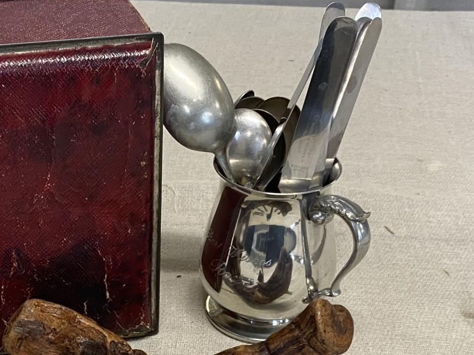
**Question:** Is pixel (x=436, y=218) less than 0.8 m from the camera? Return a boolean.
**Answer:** False

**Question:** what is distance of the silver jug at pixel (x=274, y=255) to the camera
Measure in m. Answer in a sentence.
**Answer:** Relative to the camera, the silver jug at pixel (x=274, y=255) sits at a depth of 0.947 m.

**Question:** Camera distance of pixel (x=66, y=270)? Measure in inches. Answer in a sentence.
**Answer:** The z-distance from the camera to pixel (x=66, y=270) is 37.6 in.

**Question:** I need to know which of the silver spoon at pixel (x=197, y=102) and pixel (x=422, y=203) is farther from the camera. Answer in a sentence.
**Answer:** Of the silver spoon at pixel (x=197, y=102) and pixel (x=422, y=203), the one with the larger depth is pixel (x=422, y=203).

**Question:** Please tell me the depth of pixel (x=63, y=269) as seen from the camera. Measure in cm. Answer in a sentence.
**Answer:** In camera coordinates, pixel (x=63, y=269) has a depth of 95.2 cm.

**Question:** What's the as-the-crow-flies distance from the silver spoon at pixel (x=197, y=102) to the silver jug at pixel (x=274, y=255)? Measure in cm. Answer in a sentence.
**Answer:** The actual distance between the silver spoon at pixel (x=197, y=102) and the silver jug at pixel (x=274, y=255) is close to 11.8 cm.

